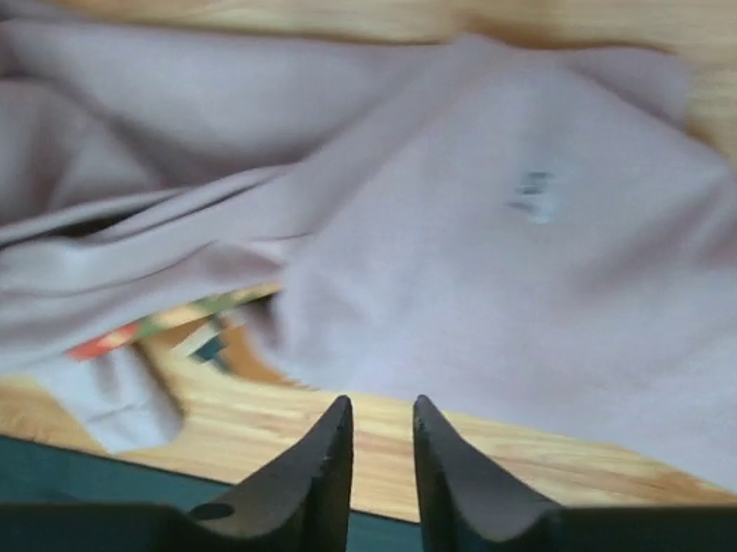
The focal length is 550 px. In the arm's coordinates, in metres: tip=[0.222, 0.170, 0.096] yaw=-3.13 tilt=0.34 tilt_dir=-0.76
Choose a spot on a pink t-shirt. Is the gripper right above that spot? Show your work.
Pink t-shirt: pixel (504, 281)
Where the gripper would land: (436, 263)
Gap right in the image ≈ 0.027 m
Gap up in the image ≈ -0.005 m
Image right, in the arm's axes = (cos(yaw), sin(yaw)) = (cos(-3.13), sin(-3.13)) = (-1.000, -0.012)
Image up, in the arm's axes = (-sin(yaw), cos(yaw)) = (0.012, -1.000)
Move = gap right × image right + gap up × image up = 0.027 × (-1.000, -0.012) + (-0.005) × (0.012, -1.000) = (-0.027, 0.005) m
New position = tip + move = (0.222, 0.170) + (-0.027, 0.005) = (0.195, 0.175) m
Length of the move = √((-0.027)² + 0.005²) = 0.027 m
Lined up (within 0.02 m)? 0.027 ≥ 0.02, so no
